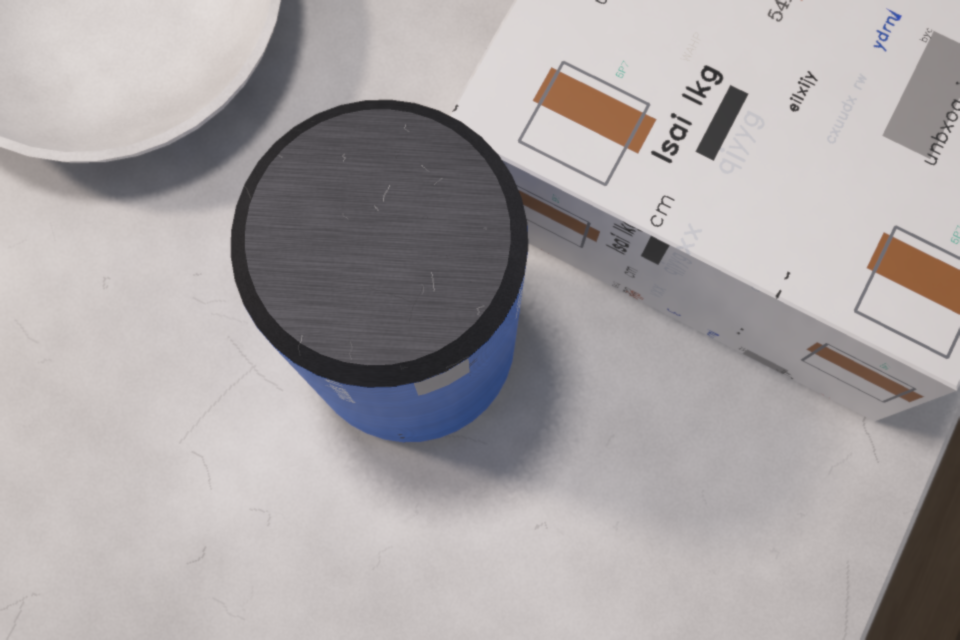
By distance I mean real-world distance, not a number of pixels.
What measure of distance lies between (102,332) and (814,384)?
0.741ft

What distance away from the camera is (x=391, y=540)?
36.1cm

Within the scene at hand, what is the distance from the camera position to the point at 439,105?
0.390 metres

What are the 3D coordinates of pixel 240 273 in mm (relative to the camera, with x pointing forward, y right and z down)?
(255, -52, -10)

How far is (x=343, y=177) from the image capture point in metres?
0.257

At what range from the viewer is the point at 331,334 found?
9.83 inches

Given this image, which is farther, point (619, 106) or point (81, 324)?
point (81, 324)

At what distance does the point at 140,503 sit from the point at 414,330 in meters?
0.156

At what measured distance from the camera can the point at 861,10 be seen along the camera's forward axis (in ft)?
1.065

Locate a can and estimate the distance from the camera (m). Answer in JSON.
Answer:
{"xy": [386, 264], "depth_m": 0.253}

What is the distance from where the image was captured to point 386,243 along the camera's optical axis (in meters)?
0.254

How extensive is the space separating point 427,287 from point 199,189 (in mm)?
159

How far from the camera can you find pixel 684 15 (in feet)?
1.064

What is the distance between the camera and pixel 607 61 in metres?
0.322

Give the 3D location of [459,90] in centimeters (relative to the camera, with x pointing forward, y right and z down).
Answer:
(39.1, -0.7, -7.7)

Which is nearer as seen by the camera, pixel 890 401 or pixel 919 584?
pixel 890 401
